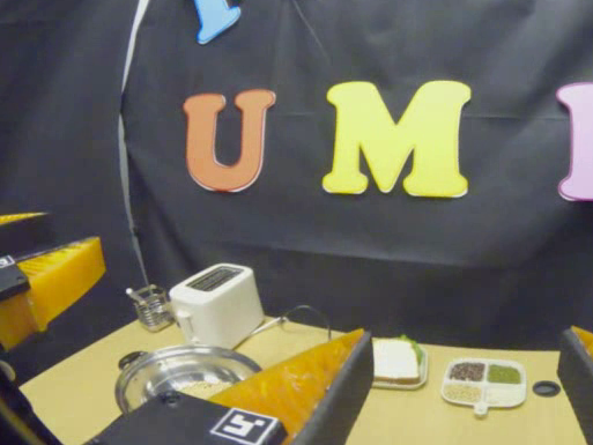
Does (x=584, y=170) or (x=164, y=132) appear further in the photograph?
(x=164, y=132)

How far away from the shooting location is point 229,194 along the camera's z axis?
3.511 ft

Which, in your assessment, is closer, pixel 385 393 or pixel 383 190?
pixel 385 393

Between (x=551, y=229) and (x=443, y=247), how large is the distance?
26.5 centimetres

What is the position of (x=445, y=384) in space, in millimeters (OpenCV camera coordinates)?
(249, 358, 614)

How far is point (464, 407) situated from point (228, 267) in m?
0.659

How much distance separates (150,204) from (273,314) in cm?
56.6

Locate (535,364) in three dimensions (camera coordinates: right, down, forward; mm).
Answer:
(454, 355, 605)

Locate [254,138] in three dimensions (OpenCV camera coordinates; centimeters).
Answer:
(-12.5, -24.9, 99.8)

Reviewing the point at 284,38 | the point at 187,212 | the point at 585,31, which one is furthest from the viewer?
the point at 187,212

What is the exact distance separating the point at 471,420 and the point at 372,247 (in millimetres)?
522

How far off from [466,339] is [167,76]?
1281mm

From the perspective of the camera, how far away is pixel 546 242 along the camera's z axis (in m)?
0.702

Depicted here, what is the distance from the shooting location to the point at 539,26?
0.624 metres

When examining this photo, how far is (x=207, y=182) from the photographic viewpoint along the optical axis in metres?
1.094

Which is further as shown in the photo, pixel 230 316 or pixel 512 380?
pixel 230 316

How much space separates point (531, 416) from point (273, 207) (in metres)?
0.817

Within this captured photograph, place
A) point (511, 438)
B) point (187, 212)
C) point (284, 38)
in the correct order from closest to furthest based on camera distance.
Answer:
point (511, 438), point (284, 38), point (187, 212)

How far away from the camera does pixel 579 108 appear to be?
61.0 cm

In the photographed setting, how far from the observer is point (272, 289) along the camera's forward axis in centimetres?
107.3

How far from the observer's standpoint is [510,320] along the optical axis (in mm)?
784

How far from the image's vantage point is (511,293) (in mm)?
768

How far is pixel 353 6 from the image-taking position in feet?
2.807
